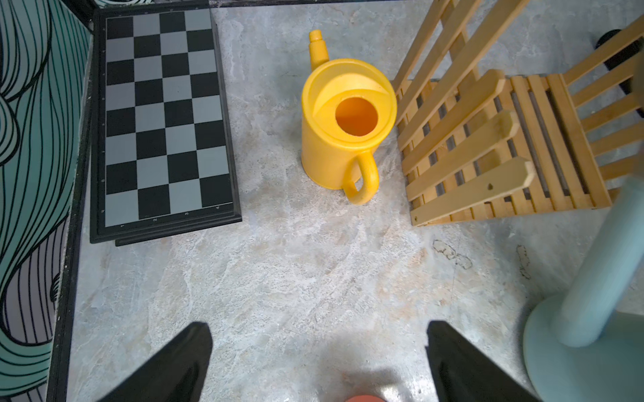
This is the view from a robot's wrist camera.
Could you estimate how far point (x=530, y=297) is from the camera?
In this image, the depth of point (x=530, y=297) is roughly 305mm.
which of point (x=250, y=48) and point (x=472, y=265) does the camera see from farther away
Between point (x=250, y=48) and point (x=472, y=265), the object deeper in the scene is point (x=250, y=48).
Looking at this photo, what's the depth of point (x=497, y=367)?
Relative to the camera, point (x=497, y=367) sits at a depth of 68mm.
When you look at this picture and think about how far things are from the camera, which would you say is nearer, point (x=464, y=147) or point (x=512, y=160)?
Looking at point (x=464, y=147) and point (x=512, y=160), what sits nearer the lens is point (x=512, y=160).
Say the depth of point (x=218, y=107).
In camera coordinates, point (x=218, y=107) has a depth of 299mm.
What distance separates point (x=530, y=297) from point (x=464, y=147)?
The distance of point (x=530, y=297) from point (x=464, y=147) is about 247mm.
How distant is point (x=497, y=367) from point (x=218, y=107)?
Going straight from point (x=218, y=107) to point (x=497, y=367) covers 340mm.
